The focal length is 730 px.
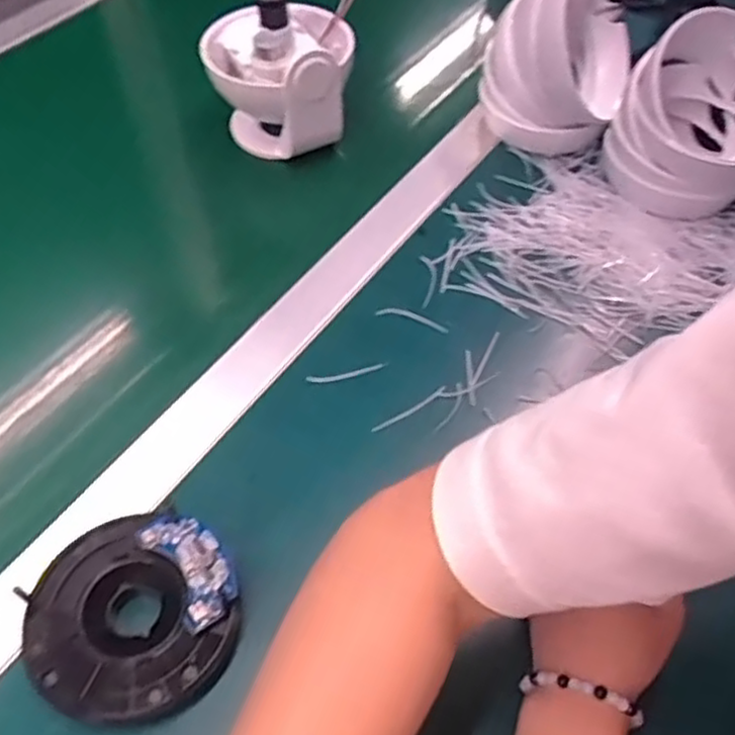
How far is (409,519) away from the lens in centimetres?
27.1

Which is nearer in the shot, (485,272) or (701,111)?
(485,272)

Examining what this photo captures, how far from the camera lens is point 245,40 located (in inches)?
23.16

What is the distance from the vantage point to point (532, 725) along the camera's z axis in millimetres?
330

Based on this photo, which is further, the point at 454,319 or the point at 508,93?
the point at 508,93

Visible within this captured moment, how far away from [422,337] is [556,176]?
8.37 inches

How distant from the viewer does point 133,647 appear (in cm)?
35.9

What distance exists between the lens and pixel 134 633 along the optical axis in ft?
1.195

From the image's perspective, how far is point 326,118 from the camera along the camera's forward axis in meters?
0.594

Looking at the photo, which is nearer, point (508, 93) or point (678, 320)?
point (678, 320)

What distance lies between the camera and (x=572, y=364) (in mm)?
487

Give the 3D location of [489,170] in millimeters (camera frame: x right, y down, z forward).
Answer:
(102, -163, 603)

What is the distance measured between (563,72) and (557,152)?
0.072 m

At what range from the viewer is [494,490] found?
0.795ft

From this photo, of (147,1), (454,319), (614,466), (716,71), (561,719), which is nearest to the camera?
(614,466)

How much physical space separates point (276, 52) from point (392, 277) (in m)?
0.187

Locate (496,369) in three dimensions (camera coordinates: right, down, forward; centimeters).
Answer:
(8.6, 0.1, 47.9)

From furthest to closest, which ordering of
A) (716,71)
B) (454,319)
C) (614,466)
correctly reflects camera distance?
1. (716,71)
2. (454,319)
3. (614,466)

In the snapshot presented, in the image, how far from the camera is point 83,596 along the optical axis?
0.370 metres

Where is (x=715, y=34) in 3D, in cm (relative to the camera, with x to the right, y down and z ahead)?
(27.2, -26.0, 56.2)

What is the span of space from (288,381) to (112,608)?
0.168 meters

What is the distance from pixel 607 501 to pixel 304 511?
236 mm

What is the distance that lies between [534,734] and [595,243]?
361 mm
